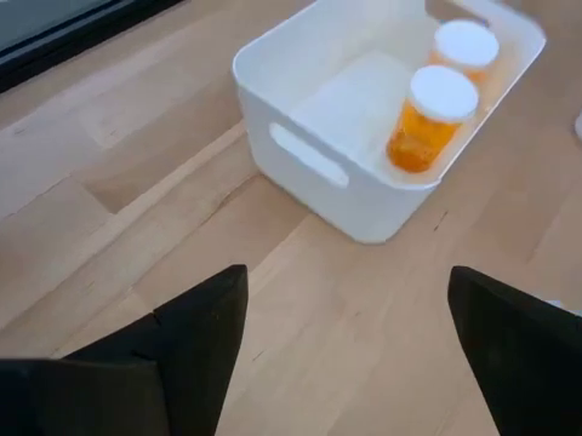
Edge to edge, how wide is the bottle at (441, 103) (m)?
=> 0.037 m
Would you say the bottle at (441, 103) or the small white bin at (323, 72) is farther from the camera?
=> the small white bin
Could you tell me how far apart the small white bin at (323, 72) and the bottle at (441, 103) really are (m)?
=> 0.117 m
real length of the bottle at (441, 103) (m)?
=> 0.074 m
